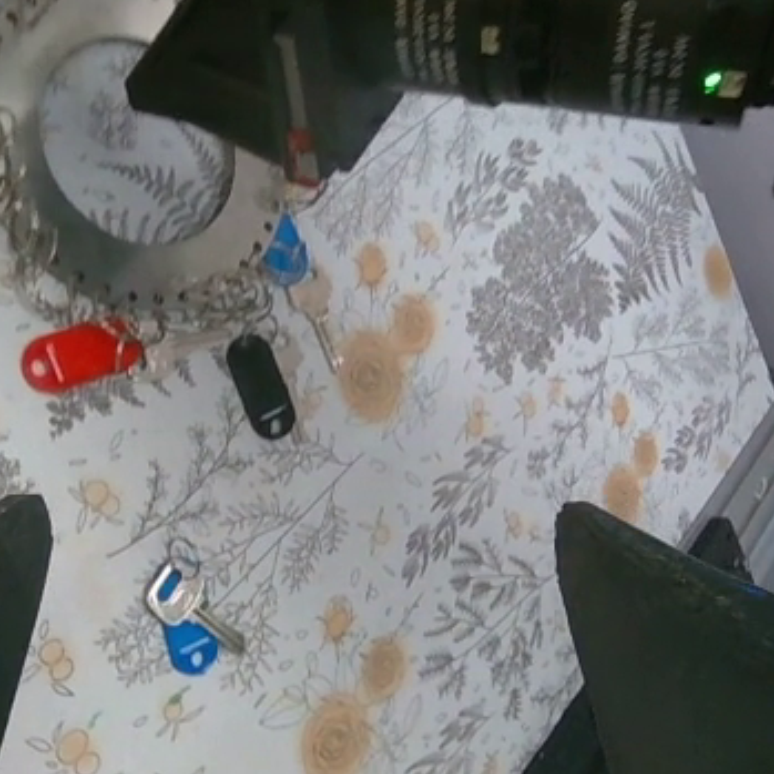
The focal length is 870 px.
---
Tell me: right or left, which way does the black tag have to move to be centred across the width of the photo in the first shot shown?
Right.
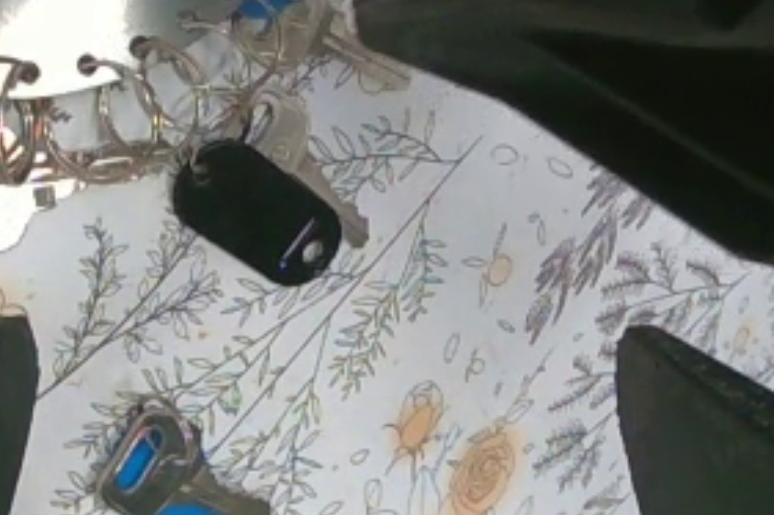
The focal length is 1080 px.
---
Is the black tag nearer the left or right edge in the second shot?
Left.
